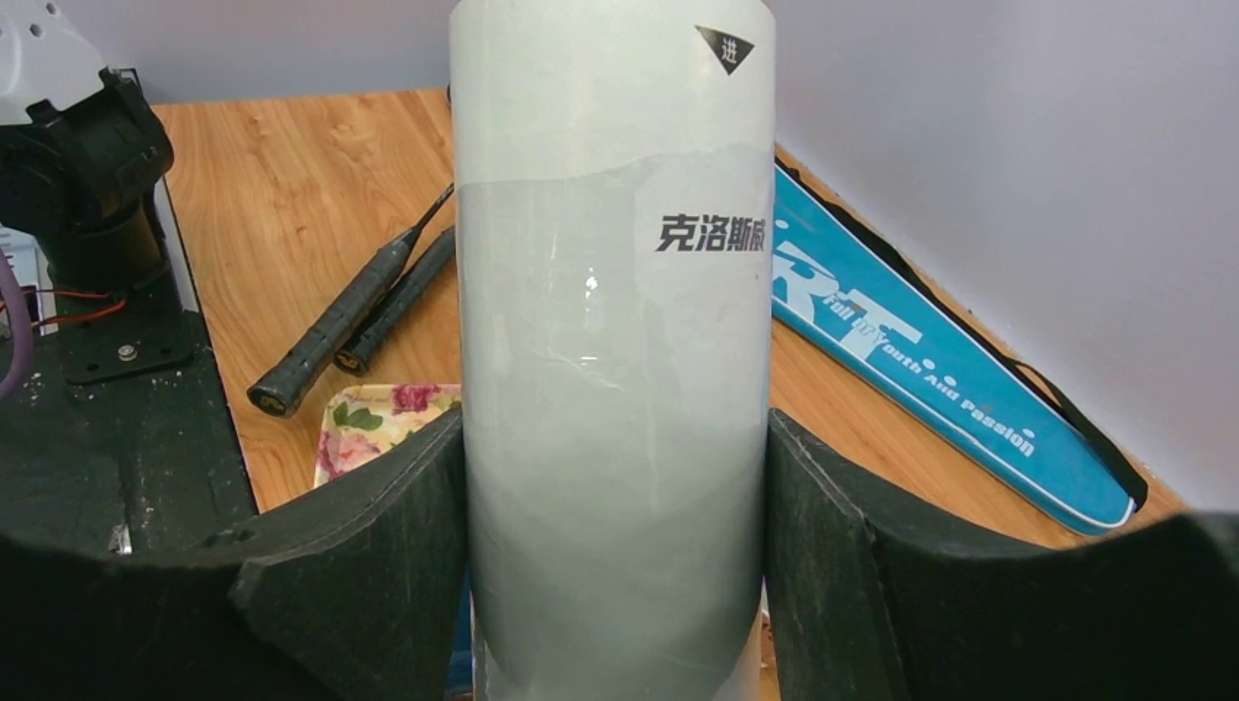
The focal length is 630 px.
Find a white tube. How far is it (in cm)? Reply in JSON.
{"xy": [612, 91], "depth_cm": 9.0}
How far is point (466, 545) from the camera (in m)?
0.130
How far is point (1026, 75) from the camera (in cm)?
61.7
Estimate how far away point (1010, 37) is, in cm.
62.0
